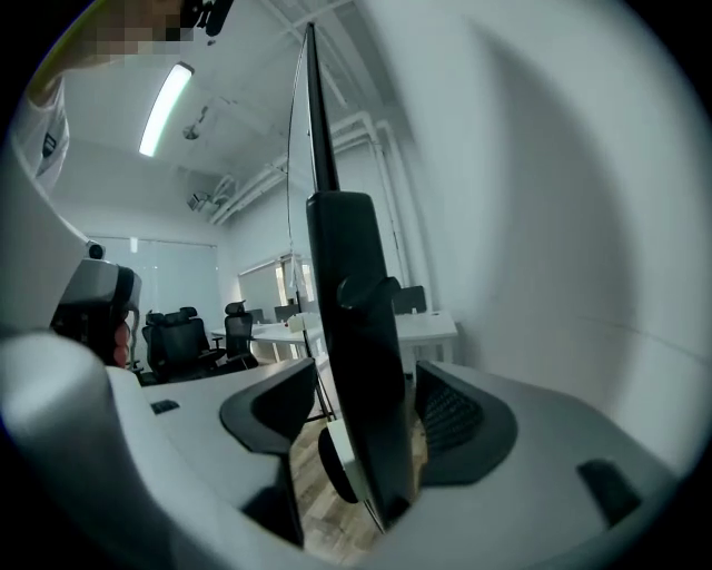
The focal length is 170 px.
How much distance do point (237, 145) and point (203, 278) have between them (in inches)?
88.24

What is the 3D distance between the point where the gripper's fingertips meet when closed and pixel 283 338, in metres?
1.450

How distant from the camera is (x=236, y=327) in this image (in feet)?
5.141

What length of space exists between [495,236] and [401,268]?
108.7 cm

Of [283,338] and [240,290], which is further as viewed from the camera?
[240,290]

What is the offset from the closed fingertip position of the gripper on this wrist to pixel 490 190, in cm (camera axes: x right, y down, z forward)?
(40.3, -32.2, 28.7)

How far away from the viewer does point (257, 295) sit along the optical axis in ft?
8.614

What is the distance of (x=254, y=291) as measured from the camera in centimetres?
265.3

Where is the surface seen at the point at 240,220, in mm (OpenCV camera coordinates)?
(-2169, -1094, 2638)

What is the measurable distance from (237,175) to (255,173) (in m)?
0.335

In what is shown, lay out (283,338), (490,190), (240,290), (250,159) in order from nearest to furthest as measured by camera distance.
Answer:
(490,190) < (283,338) < (250,159) < (240,290)

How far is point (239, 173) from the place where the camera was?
88.20 inches

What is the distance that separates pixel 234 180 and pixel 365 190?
6.855ft

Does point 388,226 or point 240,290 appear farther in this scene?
point 240,290

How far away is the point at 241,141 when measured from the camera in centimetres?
173.7

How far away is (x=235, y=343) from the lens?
1.524 m

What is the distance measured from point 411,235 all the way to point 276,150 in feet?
7.960

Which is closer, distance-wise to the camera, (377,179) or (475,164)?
(475,164)

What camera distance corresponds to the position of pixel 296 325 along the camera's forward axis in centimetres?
101.2

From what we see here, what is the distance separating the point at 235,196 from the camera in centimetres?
207.9

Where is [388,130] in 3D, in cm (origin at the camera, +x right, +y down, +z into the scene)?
(32.1, -158.2, 141.7)

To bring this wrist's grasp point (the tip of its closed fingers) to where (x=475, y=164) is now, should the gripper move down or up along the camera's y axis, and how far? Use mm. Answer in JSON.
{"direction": "up", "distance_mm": 434}

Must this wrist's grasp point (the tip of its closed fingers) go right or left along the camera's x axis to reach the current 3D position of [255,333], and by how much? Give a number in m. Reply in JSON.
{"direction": "left", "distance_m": 1.142}

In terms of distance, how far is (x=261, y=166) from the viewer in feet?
7.385

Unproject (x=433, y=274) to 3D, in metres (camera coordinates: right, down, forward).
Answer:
(0.662, -0.052, 1.413)

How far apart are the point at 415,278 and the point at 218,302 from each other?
321.0 cm

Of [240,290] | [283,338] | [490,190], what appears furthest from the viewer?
[240,290]
